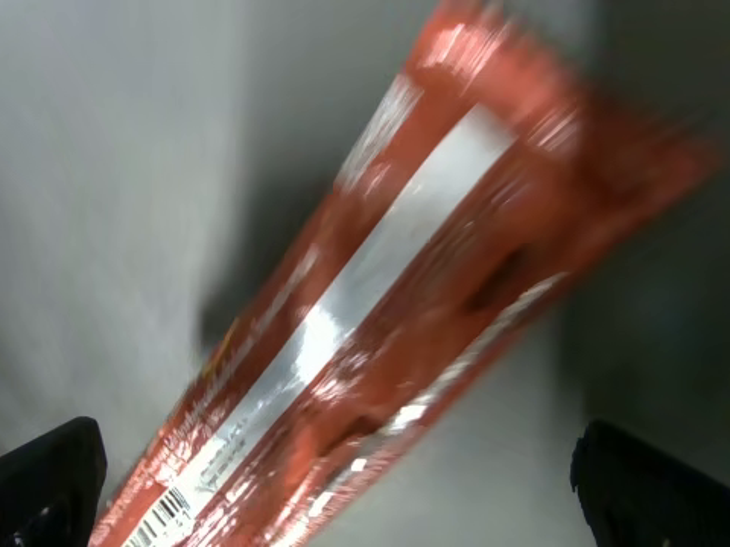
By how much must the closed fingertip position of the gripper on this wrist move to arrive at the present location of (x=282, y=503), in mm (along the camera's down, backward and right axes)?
(21, -21, -13)

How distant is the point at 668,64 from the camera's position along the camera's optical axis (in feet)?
0.28

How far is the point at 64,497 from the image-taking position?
8.3 centimetres

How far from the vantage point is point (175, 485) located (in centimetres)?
12.3

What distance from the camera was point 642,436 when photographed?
0.325 feet

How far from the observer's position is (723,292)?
0.09 m

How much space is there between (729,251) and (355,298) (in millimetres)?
68

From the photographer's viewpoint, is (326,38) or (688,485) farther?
(326,38)

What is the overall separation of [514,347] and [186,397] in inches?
3.07

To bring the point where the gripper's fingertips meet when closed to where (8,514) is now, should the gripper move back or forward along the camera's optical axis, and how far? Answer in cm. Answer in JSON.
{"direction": "back", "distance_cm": 2.5}

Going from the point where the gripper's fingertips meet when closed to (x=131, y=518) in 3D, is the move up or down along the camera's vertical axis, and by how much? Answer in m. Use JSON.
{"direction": "down", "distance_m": 0.032}

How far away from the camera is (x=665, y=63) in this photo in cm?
8.7

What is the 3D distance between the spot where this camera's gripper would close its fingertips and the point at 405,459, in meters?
0.02

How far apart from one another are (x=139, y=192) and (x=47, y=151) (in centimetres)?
2.5

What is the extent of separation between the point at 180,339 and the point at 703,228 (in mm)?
110

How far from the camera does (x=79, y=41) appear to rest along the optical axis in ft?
0.34

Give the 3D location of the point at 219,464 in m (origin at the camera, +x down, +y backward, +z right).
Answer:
(0.047, -0.118, -0.036)

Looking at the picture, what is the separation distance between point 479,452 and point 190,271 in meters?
0.08

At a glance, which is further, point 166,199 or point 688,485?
point 166,199

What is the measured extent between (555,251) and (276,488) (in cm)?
8.2

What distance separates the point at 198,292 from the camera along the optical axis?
4.47 inches

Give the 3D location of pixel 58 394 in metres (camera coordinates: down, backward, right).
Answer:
(0.033, -0.128, -0.083)

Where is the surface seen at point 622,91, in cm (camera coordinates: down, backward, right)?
(-3.2, -8.8, 4.5)

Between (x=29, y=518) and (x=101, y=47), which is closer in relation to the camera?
(x=29, y=518)

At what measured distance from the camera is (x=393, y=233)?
0.10 m
